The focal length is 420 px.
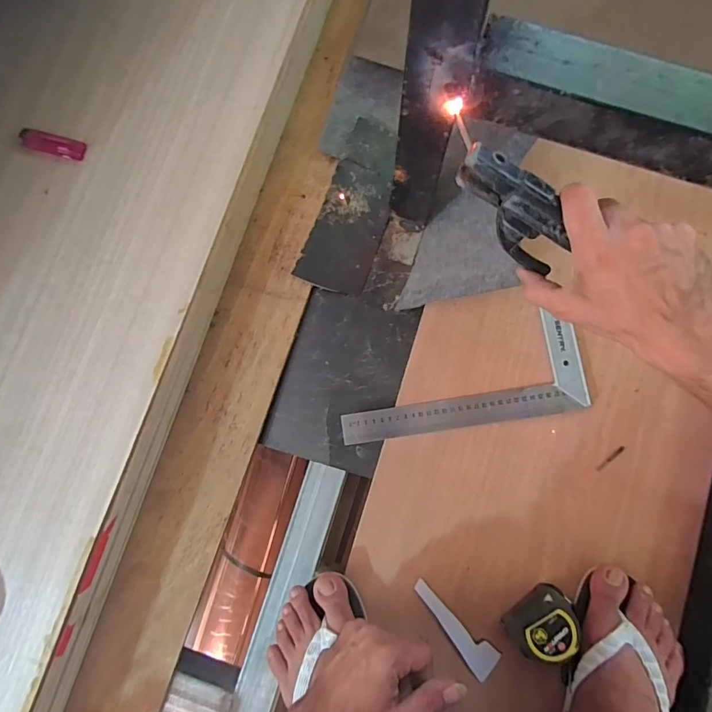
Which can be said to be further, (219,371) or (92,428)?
(219,371)

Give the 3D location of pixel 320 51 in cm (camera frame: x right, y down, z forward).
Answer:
(-5.2, -44.6, 60.7)

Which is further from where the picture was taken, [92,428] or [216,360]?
[216,360]

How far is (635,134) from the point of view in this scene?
1.037 feet

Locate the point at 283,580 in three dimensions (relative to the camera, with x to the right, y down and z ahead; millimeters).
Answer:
(-91, 282, 526)

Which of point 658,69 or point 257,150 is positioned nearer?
point 658,69

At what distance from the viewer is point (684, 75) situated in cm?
30.3

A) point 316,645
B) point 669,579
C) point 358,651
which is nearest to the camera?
point 358,651

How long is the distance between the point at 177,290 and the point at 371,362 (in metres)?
0.255

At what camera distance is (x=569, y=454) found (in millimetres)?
520

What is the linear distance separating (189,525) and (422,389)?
341 mm

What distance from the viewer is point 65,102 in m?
0.513

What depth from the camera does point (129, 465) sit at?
470mm

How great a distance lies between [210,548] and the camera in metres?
0.527

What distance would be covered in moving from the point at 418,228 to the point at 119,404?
43.6 cm

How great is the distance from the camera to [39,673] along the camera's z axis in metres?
0.432

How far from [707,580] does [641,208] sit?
0.468 m

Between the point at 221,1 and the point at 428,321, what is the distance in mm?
487

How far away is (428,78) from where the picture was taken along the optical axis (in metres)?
0.332

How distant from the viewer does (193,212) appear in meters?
0.498

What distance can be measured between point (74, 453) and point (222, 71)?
0.491m

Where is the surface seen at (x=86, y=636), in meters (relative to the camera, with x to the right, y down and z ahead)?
(-0.317, 0.329, 0.493)

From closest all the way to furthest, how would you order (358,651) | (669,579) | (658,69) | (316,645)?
1. (658,69)
2. (358,651)
3. (316,645)
4. (669,579)
